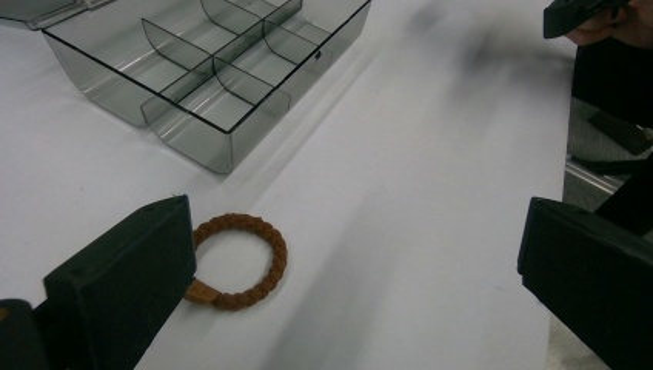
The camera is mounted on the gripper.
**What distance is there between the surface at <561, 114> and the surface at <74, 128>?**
around 0.384 m

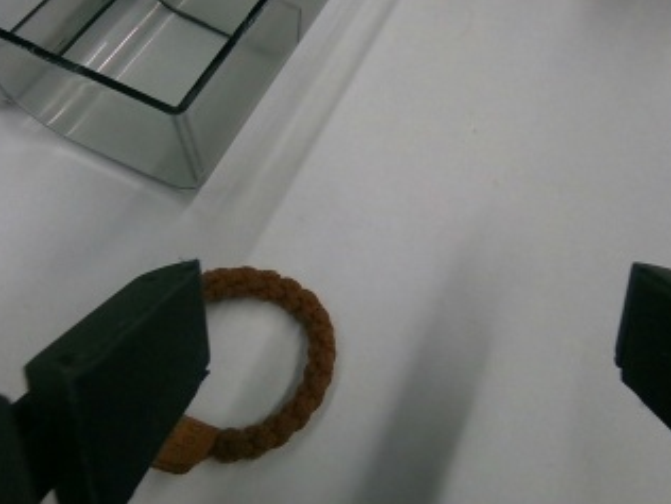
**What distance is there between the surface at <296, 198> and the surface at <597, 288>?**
around 0.107 m

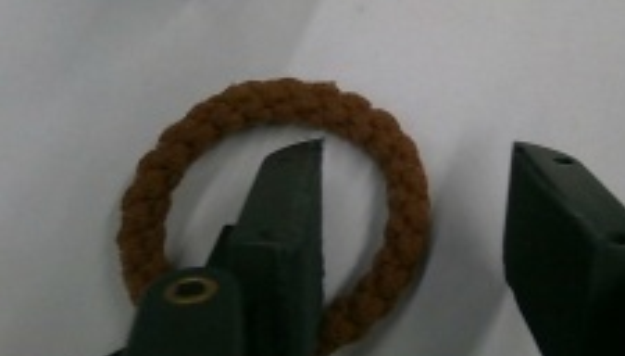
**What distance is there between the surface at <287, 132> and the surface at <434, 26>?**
around 0.039 m

